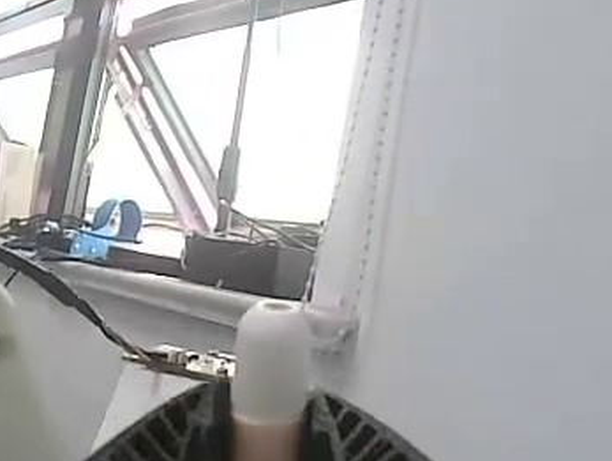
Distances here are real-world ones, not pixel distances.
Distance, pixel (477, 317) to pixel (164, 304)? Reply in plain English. It's about 47.6 centimeters.
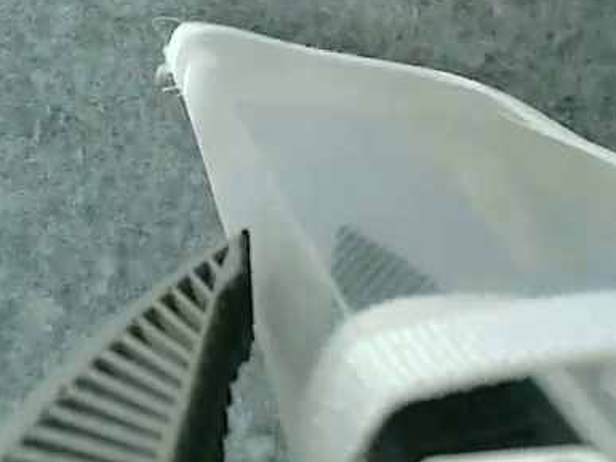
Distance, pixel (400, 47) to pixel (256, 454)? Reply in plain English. It's about 17.0 centimeters.
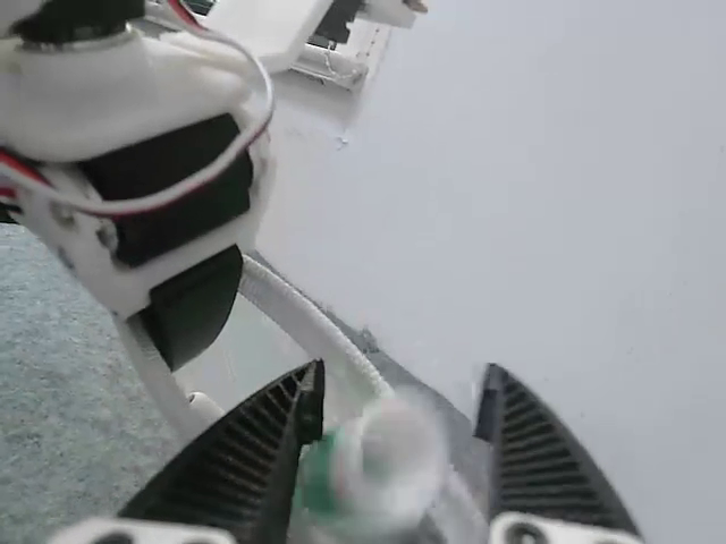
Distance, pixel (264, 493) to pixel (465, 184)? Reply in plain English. It's about 41.9 centimeters.
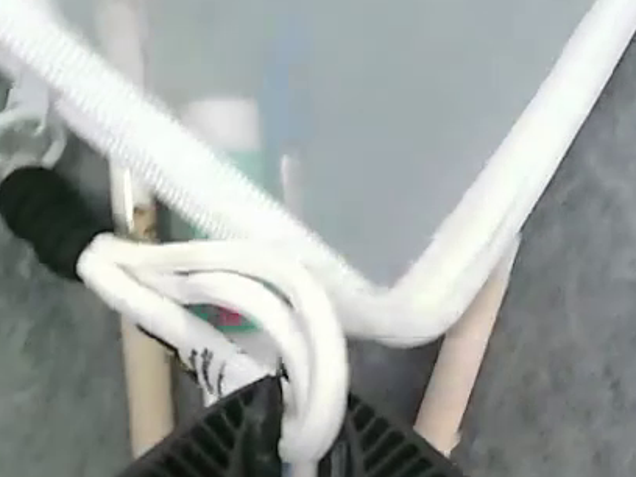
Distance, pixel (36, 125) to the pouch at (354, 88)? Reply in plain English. It's about 8.4 centimeters.
